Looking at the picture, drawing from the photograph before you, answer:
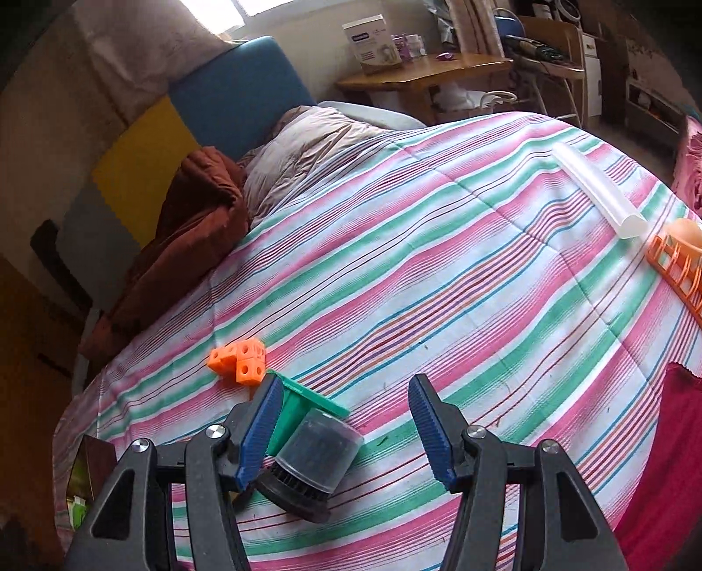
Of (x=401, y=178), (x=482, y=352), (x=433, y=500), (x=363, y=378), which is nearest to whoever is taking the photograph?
(x=433, y=500)

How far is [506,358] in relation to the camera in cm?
16.1

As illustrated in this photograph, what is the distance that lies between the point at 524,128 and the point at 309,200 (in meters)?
0.364

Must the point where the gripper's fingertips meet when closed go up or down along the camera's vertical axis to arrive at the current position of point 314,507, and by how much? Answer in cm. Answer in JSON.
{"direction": "down", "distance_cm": 7.7}

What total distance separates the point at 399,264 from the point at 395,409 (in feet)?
0.418

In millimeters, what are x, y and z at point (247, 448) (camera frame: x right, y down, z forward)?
(-30, 44, 72)

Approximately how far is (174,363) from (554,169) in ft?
1.756

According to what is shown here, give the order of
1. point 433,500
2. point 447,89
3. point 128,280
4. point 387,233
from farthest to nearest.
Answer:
point 447,89, point 128,280, point 387,233, point 433,500

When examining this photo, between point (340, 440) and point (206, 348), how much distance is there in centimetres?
20.9

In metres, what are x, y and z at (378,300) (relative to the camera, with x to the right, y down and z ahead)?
(0.029, -0.006, 0.229)

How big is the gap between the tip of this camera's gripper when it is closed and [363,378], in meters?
0.073

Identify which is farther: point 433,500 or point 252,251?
point 252,251

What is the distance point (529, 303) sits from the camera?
0.562ft

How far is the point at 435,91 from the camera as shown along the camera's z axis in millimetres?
631

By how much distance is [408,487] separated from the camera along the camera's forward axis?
0.465ft

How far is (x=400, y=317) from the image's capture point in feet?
0.697

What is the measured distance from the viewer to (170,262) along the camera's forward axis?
12.50 inches

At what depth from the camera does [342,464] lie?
0.474 feet

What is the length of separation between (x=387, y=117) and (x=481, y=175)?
31.9cm

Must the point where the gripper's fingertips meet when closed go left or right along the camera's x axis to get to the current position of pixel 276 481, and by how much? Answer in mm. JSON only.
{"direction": "left", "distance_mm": 40}

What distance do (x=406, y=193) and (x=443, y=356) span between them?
20.1cm

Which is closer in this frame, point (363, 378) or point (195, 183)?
point (363, 378)

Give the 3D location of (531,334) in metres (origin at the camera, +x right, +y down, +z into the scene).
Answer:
(0.134, 0.020, 0.160)

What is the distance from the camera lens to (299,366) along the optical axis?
22.3 cm

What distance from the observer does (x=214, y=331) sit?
28.8cm

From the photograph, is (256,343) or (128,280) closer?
(256,343)

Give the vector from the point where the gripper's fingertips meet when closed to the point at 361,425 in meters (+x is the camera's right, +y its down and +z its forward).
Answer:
(0.011, 0.048, 0.049)
